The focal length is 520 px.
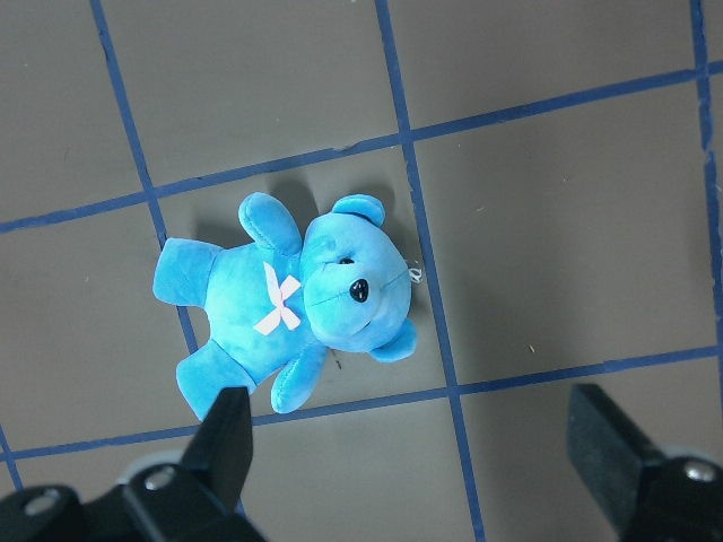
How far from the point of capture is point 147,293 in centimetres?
49.0

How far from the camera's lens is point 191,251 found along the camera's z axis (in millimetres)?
433

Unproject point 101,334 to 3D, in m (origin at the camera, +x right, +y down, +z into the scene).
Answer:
(-0.255, 0.062, 0.501)

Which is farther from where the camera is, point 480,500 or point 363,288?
point 480,500

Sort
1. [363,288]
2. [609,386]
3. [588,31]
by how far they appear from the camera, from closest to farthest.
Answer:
1. [363,288]
2. [588,31]
3. [609,386]

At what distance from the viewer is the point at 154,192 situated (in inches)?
18.67

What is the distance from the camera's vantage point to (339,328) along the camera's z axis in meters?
0.390

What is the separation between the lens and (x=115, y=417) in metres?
0.513

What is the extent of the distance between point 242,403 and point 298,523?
1.412 feet

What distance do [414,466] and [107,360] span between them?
31.0 cm

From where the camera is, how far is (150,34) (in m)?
0.453

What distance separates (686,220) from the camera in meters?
0.433

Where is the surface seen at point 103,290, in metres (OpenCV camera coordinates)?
(-0.249, 0.020, 0.494)

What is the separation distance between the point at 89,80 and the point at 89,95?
0.013m

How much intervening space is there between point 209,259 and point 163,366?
137 millimetres

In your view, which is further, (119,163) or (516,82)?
(119,163)

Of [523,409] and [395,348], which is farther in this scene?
[523,409]

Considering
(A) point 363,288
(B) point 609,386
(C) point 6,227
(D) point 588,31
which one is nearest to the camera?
(A) point 363,288

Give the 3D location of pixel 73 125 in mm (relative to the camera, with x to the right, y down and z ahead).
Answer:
(-265, -131, 473)

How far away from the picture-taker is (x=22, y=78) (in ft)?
1.547

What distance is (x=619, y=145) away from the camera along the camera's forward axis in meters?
0.429

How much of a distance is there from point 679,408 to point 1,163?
0.654 meters

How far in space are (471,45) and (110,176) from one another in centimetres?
33.9
